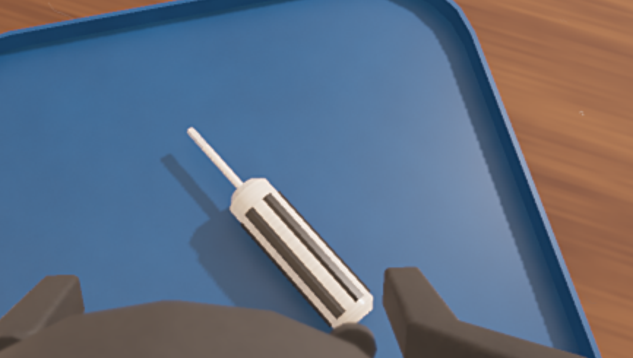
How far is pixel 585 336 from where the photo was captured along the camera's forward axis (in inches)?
7.85

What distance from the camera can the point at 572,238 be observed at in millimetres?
225

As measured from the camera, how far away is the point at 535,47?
0.853 ft

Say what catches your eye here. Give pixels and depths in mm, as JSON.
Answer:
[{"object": "tray", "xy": [279, 105], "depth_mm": 236}, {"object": "screwdriver", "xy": [296, 247], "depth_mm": 192}]

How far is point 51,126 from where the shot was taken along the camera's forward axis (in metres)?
0.224

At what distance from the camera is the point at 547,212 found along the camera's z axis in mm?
229

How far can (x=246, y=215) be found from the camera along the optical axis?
0.198 meters

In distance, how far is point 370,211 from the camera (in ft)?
0.721

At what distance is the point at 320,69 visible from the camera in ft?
0.802
